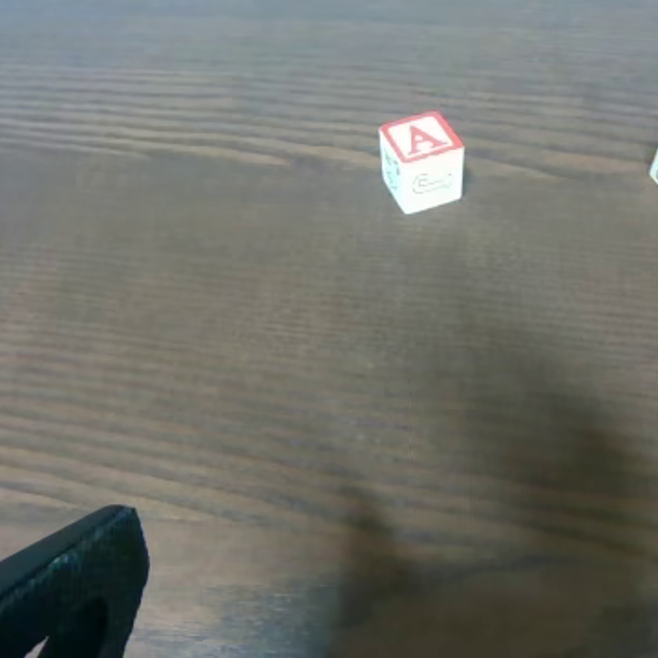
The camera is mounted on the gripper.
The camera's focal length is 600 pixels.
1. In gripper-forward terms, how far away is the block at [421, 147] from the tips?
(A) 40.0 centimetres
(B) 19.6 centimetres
B
